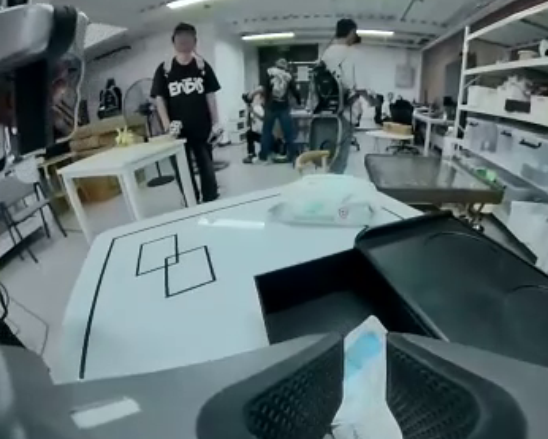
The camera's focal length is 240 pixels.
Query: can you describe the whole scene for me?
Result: it's a busy indoor workspace seen from a gripper holding a small white and blue item over an open black box on a white table. a few people are standing around in the background, one of them in a black t-shirt. there are shelves with bins along the right side and more tables around the room.
Query: How far away from the viewer does the black box @ (311, 301) sit? Answer in cm.
Result: 26.0 cm.
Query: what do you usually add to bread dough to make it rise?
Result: yeast
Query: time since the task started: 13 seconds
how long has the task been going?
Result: 13 seconds
Query: Roughly how far is the black box @ (311, 301) from point (398, 114) in the actual scene? Answer in cm.
Result: 514.7 cm.
Query: What's the camera's distance to point (536, 102)? Answer in cm.
Result: 89.2 cm.
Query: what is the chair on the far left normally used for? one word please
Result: sitting
Query: Depth reading at point (398, 114)? Answer in cm.
Result: 419.5 cm.
